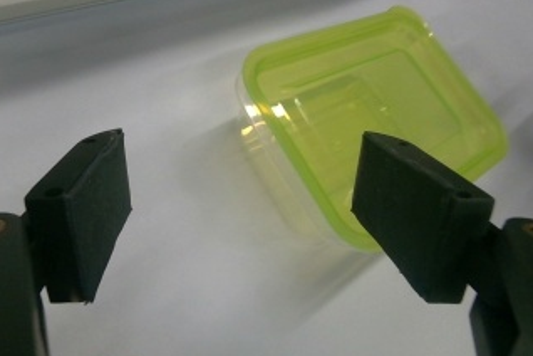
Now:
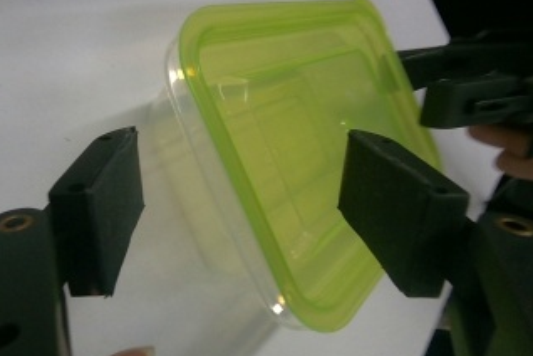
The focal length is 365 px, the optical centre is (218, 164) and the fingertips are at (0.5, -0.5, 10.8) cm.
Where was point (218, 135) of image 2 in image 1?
[281, 137]
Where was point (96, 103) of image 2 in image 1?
[199, 122]
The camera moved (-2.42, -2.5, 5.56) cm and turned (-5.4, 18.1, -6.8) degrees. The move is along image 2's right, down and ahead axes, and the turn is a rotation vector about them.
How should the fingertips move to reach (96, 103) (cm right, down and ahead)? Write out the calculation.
In image 1: (199, 122)
Lens distortion: small
Corrected for the turn = (199, 122) rotated by (5.4, -18.1, 6.8) degrees = (84, 73)
Shift in y = 73 - 103 = -30 px
Pixels from centre = 73 - 164 = -91 px
Depth = (focal length * move down - pixels from centre * move ahead) / shift = (365 * (-2.5) - (-91) * 5.56) / (-30) = (-912.5 - (-505.96)) / (-30) = -406.54 / (-30) = 13.6 cm
Right of the camera = (x - centre x) * depth / focal length = (96 - 218) * 13.6 / 365 = -4.5 cm
Down from the camera = (y - centre y) * depth / focal length = (103 - 164) * 13.6 / 365 = -2.3 cm
From the fingertips = (right, down, depth) - fingertips = (-4.5, -2.3, 13.6) - (0.5, -0.5, 10.8) = (-5.0, -1.8, 2.8) cm
Between the fingers? no
